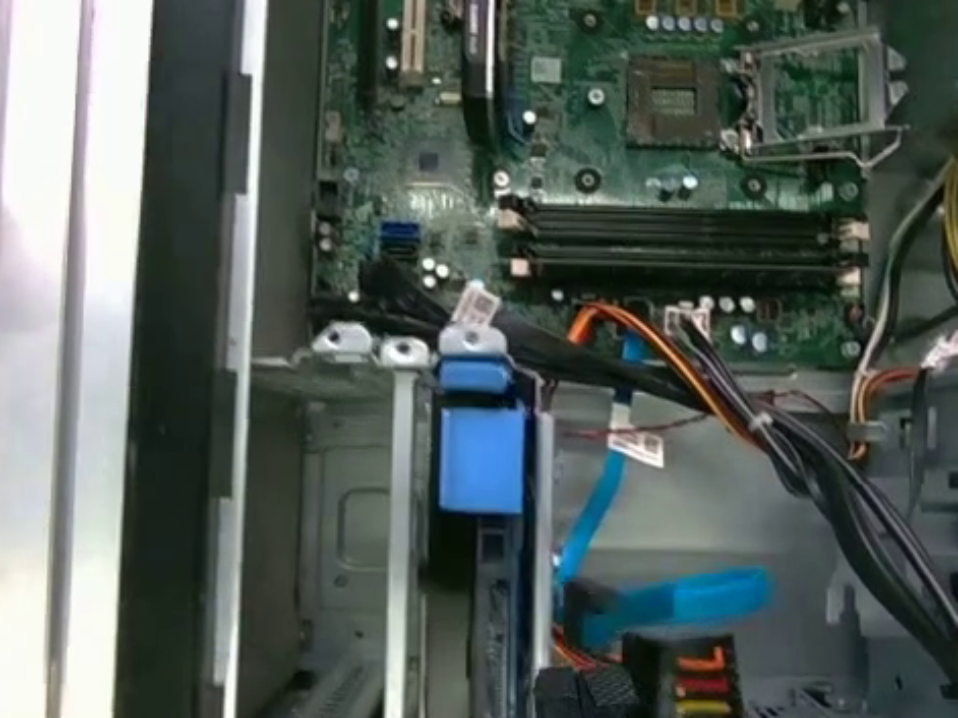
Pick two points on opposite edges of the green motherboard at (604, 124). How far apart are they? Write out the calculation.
True size ≈ 23.2 cm
Edge pixels: (324, 116), (859, 133)
Apparent size = √((859 - 324)² + (133 - 116)²) = 535 px
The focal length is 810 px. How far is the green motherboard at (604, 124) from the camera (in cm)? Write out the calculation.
Depth = focal length × true size / apparent size = 810 × 23.2 / 535 = 35.1 cm
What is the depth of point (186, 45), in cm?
19.9
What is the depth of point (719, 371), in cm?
30.4
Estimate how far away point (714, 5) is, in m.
0.367
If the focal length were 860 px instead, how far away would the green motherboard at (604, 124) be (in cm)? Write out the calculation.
Depth = focal length × true size / apparent size = 860 × 23.2 / 535 = 37.3 cm
